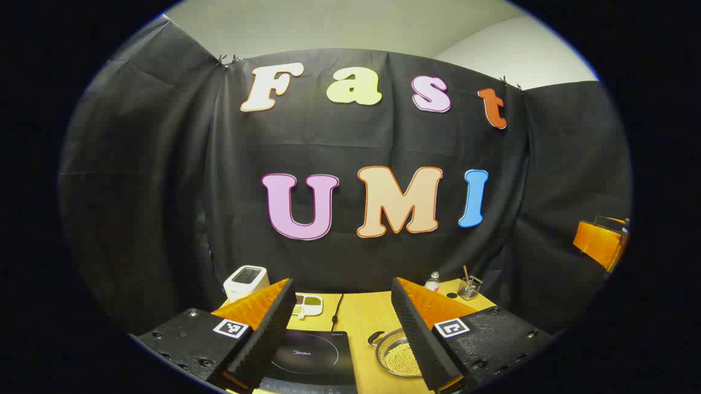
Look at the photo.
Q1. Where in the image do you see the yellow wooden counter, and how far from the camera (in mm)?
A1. (363, 324), 547 millimetres

